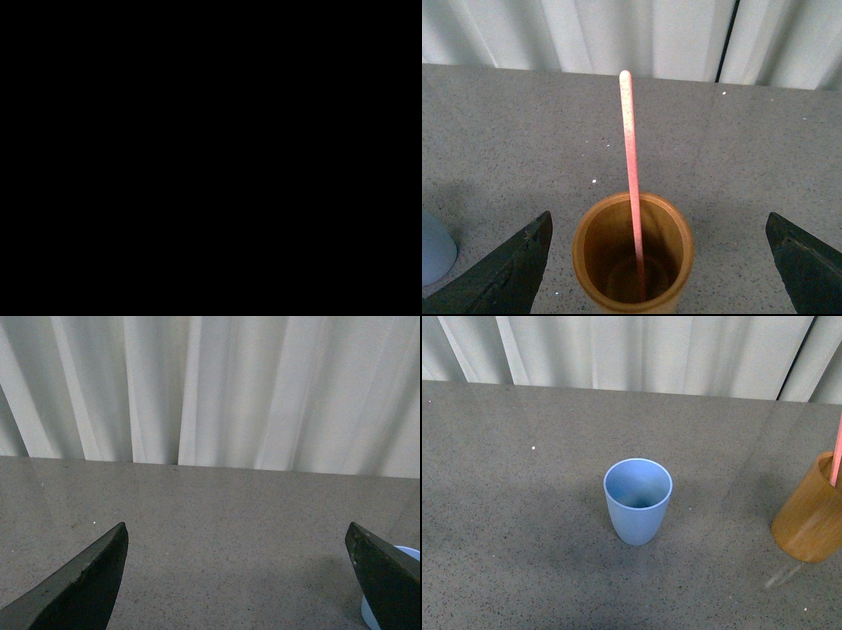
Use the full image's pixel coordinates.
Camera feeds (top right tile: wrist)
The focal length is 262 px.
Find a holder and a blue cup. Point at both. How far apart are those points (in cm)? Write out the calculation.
Holder: pixel (581, 258), depth: about 17.1 cm
Blue cup: pixel (433, 249), depth: about 25.8 cm
Offset in the image plane: about 16.6 cm
Depth offset = 25.8 - 17.1 = 8.7 cm
Distance = sqrt(offset in the image plane^2 + depth offset^2) = sqrt(16.6^2 + 8.7^2) = 18.7 cm
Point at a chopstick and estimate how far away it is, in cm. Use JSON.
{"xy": [631, 164], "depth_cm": 17.3}
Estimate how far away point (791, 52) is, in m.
0.454
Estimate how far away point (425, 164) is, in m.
0.396
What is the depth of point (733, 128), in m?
0.415
